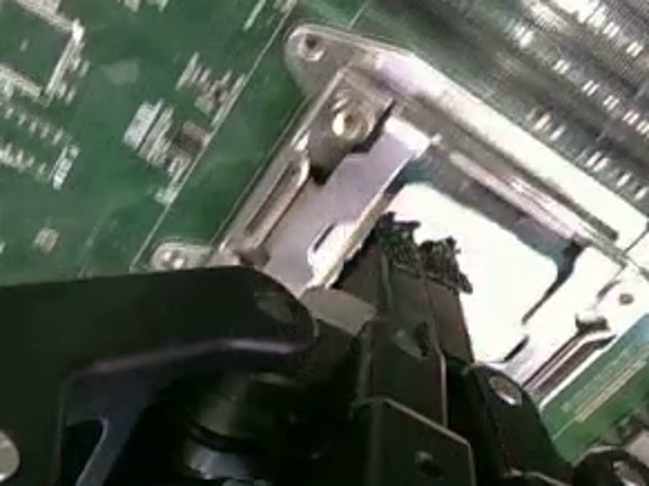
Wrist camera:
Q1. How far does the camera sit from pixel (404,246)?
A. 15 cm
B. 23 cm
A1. A

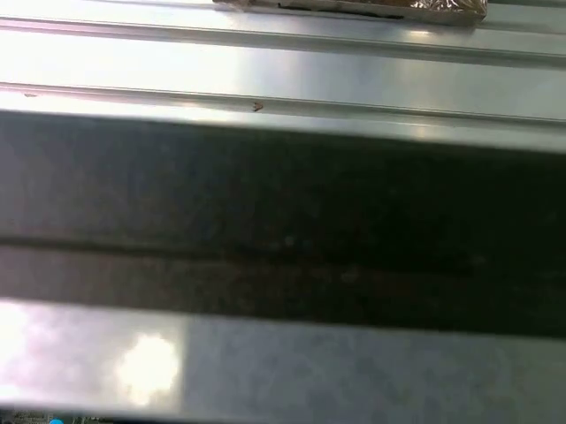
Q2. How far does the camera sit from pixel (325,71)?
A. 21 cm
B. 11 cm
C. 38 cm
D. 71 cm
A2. A

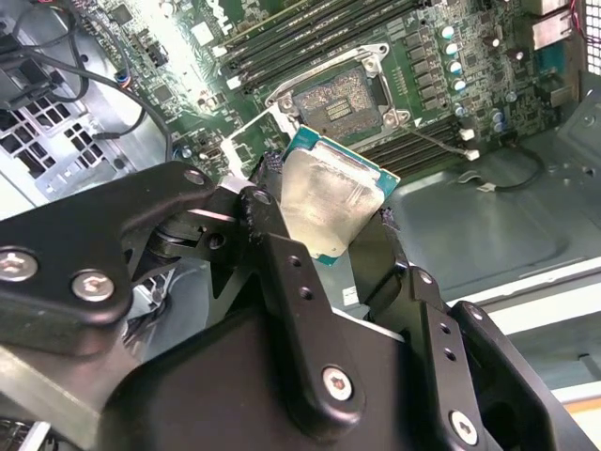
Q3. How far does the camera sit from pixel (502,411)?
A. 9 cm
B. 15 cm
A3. A

